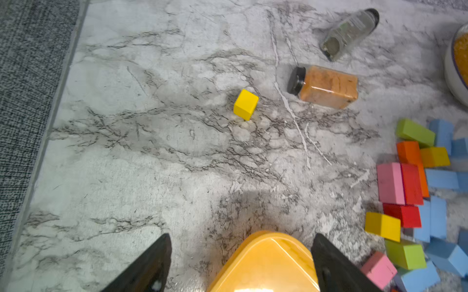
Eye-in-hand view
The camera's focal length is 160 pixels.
What planar move lines the claw up with the yellow tray at (270,265), no forward motion (centimetres)? Answer in a sentence.
Answer:
To center the yellow tray at (270,265) on the tool axis, the gripper moves 4cm right and 15cm down.
I want to know the distance between the gripper fingertips and the black lid at (298,75). In centimetres, please. Answer in a sentence.
Answer:
The black lid at (298,75) sits 24cm from the gripper's fingertips.
left or right of the jaws: the yellow wooden cube at (431,161)
Answer in a sentence.
Answer:
Relative to the end effector, the yellow wooden cube at (431,161) falls on the right.
What's the distance from my viewpoint to the yellow tray at (270,265) (centimetres)? Answer in a sentence.
Answer:
Looking through the camera, the yellow tray at (270,265) is about 23cm away.
Give the along-axis distance from the fingertip plane to the yellow wooden cube at (431,161). In centimetres, please. Answer in a sentence.
Answer:
The forward offset of the yellow wooden cube at (431,161) from the gripper's fingertips along the gripper's pointing direction is 17cm.
